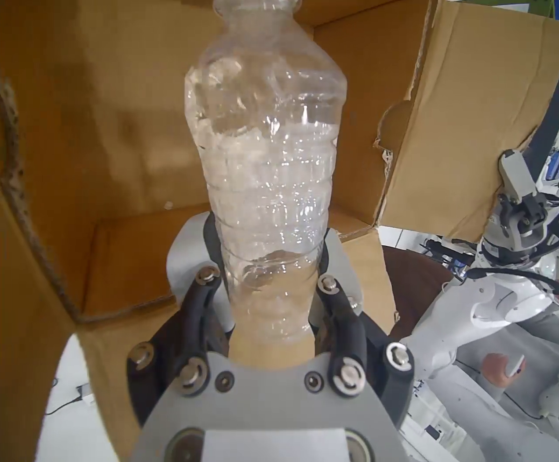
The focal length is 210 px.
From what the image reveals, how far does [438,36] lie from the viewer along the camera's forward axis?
170 millimetres

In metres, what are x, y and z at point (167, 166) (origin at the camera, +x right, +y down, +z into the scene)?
(-0.134, -0.077, 0.245)

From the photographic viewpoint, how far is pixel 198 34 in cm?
21.2

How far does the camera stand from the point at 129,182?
8.89 inches

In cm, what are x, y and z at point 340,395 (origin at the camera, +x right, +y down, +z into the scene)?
(1.6, 4.3, 5.4)

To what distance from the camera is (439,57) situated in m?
0.179

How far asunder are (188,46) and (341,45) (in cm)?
17.1

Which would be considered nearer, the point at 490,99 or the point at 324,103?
the point at 324,103

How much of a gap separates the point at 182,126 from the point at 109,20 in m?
0.109

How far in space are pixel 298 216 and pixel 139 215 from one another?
0.230 metres

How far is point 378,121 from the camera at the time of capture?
23.1cm

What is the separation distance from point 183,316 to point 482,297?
44.6cm

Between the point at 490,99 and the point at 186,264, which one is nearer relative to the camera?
the point at 186,264

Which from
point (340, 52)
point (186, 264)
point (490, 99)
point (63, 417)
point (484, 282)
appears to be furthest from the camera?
point (63, 417)

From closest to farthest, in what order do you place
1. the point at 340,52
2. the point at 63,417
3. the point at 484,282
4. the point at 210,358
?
1. the point at 210,358
2. the point at 340,52
3. the point at 484,282
4. the point at 63,417

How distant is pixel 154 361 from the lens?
0.202ft

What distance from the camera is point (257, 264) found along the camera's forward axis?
101 mm

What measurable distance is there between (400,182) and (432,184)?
0.037 metres

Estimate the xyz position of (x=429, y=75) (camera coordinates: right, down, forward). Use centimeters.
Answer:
(13.9, -14.3, 18.7)

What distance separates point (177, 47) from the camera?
206 mm

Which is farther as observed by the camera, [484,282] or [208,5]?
[484,282]

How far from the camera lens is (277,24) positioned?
0.234 feet
